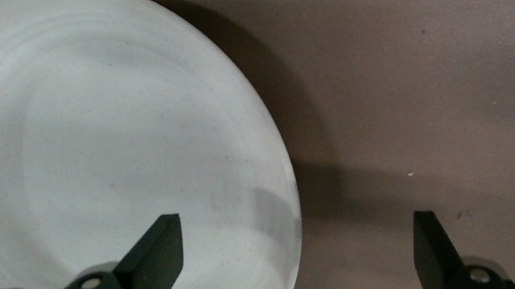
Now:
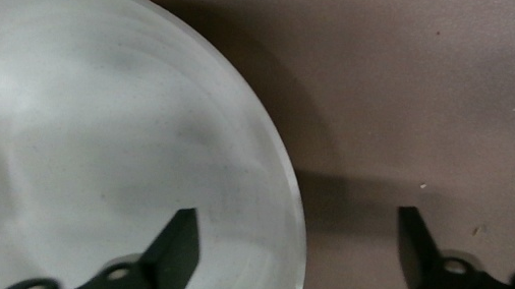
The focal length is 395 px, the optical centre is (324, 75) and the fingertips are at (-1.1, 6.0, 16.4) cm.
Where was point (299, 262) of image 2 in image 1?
[296, 247]
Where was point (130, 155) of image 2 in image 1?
[137, 146]
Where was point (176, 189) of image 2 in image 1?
[180, 178]
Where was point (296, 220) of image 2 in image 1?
[292, 207]
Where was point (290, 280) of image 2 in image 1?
[287, 263]
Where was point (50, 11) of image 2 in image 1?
[62, 13]
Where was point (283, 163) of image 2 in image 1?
[281, 154]
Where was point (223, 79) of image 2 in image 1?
[224, 75]
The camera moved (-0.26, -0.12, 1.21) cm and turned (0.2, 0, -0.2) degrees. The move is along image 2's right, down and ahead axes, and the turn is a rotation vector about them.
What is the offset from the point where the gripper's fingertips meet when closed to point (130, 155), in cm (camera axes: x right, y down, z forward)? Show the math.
Same point in image 1: (137, 146)
Lens distortion: small
Corrected for the turn = (137, 146) rotated by (-0.2, 0, 0.2) degrees = (137, 147)
Disparity in y = 147 - 155 = -8 px, too small to triangulate
Estimated depth ~ 17.9 cm
Right of the camera = (x - centre x) * depth / focal length = (130 - 324) * 17.9 / 395 = -8.8 cm
Down from the camera = (y - centre y) * depth / focal length = (155 - 75) * 17.9 / 395 = 3.6 cm
Offset = (right, down, depth) - fingertips = (-8.8, 3.6, 17.9) - (-1.1, 6.0, 16.4) = (-7.7, -2.4, 1.5) cm
Between the fingers? no
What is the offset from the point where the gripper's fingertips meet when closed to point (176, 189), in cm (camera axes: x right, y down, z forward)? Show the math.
Same point in image 1: (180, 178)
Lens distortion: small
Corrected for the turn = (180, 178) rotated by (-0.2, 0, 0.2) degrees = (180, 179)
Disparity in y = 179 - 189 = -10 px
Pixels from centre = 179 - 75 = 104 px
Depth = (focal length * move down - pixels from centre * move ahead) / disparity = (395 * (-0.12) - 104 * 1.21) / (-10) = (-47.4 - 125.84) / (-10) = -173.24 / (-10) = 17.3 cm
Right of the camera = (x - centre x) * depth / focal length = (176 - 324) * 17.3 / 395 = -6.5 cm
Down from the camera = (y - centre y) * depth / focal length = (189 - 75) * 17.3 / 395 = 5.0 cm
Offset = (right, down, depth) - fingertips = (-6.5, 5.0, 17.3) - (-1.1, 6.0, 16.4) = (-5.4, -1.0, 0.9) cm
Between the fingers? no
